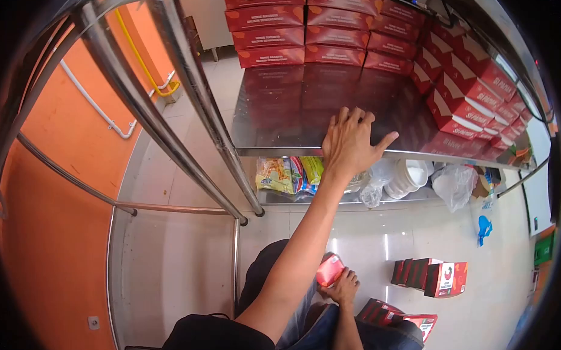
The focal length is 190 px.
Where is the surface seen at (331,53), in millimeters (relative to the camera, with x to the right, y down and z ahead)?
(141, -333, 420)

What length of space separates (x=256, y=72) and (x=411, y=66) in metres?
0.487

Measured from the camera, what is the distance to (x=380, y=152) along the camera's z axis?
0.947ft

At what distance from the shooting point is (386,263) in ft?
2.247

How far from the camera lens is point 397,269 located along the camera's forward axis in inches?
24.18

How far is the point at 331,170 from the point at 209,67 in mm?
1472

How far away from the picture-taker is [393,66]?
0.420 metres

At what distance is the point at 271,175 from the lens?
645 millimetres

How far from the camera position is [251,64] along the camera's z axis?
17.14 inches

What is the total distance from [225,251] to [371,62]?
86.8cm

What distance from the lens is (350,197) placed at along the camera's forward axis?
0.684 metres

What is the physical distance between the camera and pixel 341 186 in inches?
11.31

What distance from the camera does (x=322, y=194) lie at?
293 millimetres

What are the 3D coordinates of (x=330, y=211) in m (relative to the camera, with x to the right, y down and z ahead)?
(0.079, 0.057, 0.283)

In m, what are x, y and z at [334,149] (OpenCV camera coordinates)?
(0.091, -0.044, 0.307)
